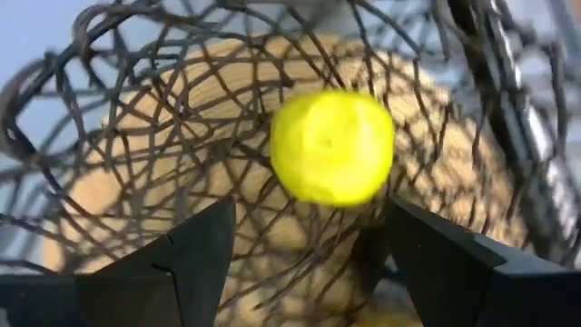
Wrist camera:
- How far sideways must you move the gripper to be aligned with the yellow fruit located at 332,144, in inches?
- Right 0.5 inches
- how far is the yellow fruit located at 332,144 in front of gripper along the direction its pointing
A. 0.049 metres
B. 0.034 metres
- A
